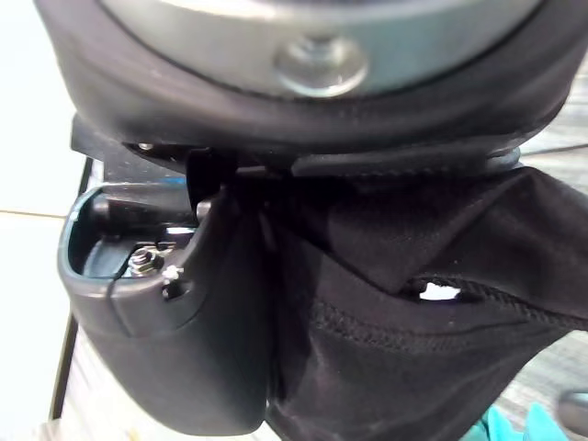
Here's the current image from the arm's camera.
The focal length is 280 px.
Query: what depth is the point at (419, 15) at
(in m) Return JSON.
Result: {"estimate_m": 0.040}
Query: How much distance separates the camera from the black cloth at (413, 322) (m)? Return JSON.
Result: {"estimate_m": 0.074}
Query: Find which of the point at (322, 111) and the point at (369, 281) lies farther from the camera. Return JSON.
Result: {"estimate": "point at (369, 281)"}
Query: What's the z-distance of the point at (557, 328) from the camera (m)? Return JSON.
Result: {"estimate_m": 0.071}
